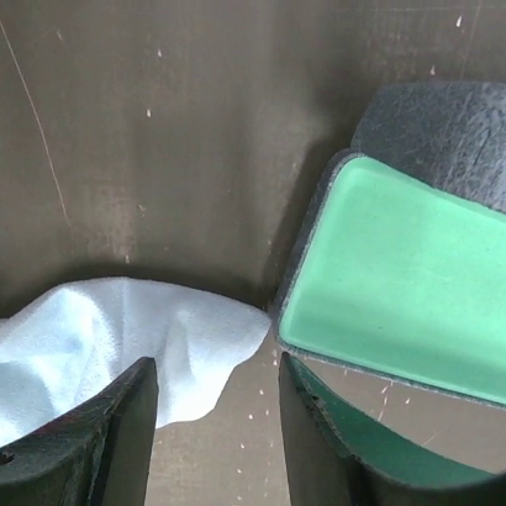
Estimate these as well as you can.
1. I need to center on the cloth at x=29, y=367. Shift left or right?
Hmm, left.
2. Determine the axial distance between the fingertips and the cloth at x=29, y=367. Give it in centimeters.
Still 1.3 cm.
